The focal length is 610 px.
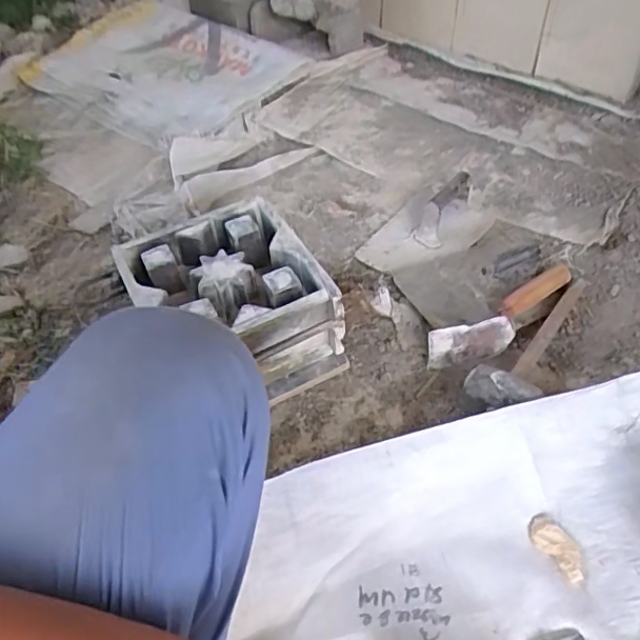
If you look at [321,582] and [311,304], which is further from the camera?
[311,304]

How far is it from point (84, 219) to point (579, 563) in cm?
89.1

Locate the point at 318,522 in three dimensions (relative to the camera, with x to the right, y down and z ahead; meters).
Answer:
(-0.002, 0.221, 0.666)

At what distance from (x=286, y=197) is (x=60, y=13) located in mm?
855

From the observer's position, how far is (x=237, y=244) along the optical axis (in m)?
0.846

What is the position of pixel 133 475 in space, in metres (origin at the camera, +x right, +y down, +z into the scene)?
(-0.098, 0.081, 0.319)

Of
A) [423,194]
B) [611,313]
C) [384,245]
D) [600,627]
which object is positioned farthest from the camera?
[423,194]

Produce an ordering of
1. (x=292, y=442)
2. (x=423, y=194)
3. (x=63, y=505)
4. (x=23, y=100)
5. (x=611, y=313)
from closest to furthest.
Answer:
1. (x=63, y=505)
2. (x=292, y=442)
3. (x=611, y=313)
4. (x=423, y=194)
5. (x=23, y=100)

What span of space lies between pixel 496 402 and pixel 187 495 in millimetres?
497

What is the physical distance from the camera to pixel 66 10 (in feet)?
4.740

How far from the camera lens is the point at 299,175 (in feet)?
3.751

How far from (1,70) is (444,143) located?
93.2 cm

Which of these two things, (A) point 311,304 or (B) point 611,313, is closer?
(A) point 311,304

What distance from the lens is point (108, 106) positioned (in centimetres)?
123.8

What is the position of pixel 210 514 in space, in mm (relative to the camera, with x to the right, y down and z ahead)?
(-60, 106, 332)

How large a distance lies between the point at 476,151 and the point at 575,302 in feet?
1.445

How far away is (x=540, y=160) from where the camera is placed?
3.851 feet

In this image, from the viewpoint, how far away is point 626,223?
3.339 ft

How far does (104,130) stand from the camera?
122.0 centimetres

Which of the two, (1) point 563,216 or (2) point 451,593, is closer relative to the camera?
(2) point 451,593

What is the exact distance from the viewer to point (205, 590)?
0.342 m

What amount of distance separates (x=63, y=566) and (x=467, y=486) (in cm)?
49.2

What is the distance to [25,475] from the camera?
1.067 ft
